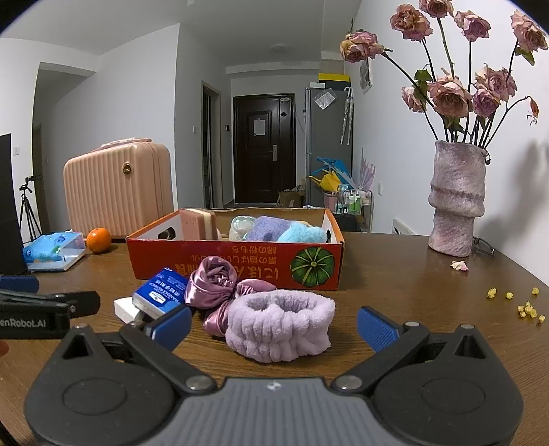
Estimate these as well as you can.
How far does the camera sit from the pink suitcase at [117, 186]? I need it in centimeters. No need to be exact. 50 cm
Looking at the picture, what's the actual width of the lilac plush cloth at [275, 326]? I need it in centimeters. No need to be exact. 9 cm
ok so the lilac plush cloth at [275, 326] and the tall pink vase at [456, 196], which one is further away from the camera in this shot the tall pink vase
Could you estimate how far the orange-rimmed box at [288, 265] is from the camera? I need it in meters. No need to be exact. 0.34 m
